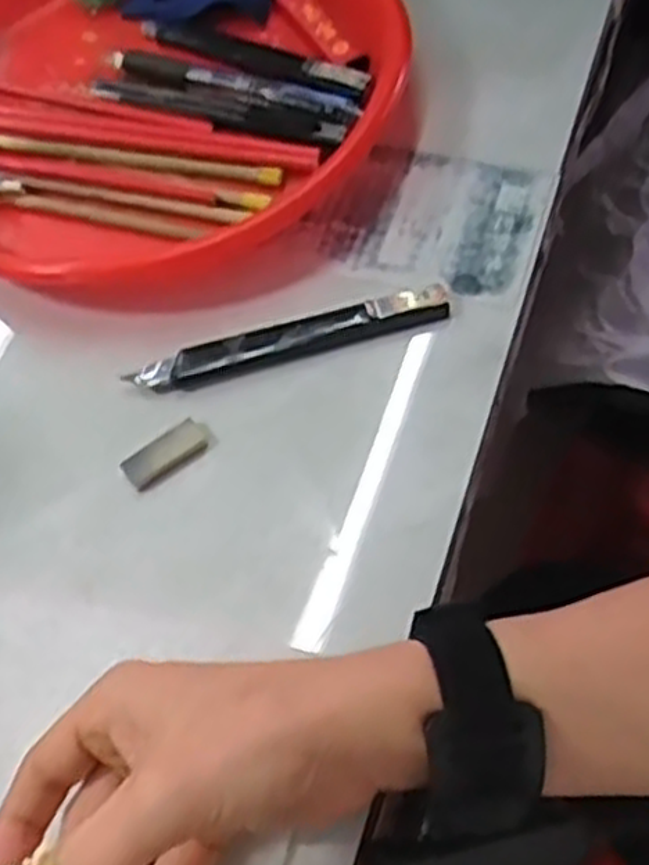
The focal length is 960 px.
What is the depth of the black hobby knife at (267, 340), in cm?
41.1
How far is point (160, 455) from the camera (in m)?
0.39
